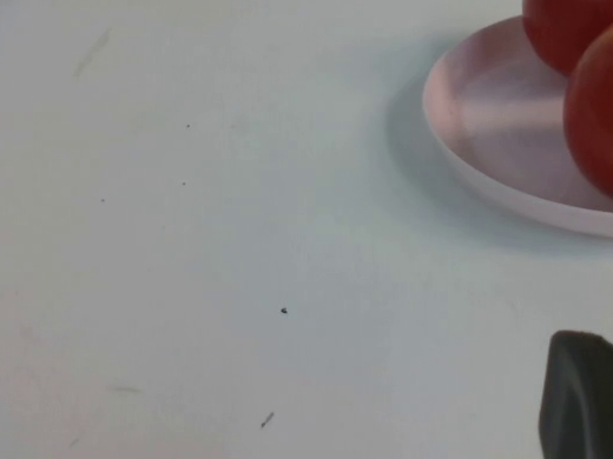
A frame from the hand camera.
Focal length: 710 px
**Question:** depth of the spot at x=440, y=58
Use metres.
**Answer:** 0.387 meters.

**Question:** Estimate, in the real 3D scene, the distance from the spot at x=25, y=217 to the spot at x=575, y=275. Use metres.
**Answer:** 0.251 meters.

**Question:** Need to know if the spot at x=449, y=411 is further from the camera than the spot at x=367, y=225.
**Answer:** No.

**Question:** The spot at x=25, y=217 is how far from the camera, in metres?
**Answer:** 0.347 meters.

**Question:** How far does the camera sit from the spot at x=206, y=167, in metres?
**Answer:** 0.364 meters.

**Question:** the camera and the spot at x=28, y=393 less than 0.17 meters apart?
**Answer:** No.

